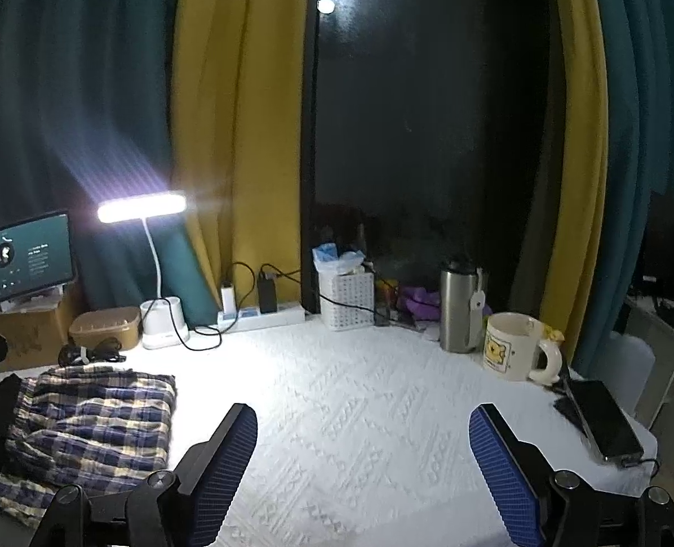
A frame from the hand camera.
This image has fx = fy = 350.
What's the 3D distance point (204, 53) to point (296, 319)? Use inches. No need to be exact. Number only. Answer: 23
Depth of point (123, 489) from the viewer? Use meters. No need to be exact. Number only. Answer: 0.27
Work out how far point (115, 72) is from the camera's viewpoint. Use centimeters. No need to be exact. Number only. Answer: 50
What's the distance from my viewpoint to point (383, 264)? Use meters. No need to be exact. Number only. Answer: 0.83
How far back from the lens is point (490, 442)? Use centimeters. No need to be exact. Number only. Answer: 9
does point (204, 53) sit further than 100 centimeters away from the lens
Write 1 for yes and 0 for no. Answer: 0
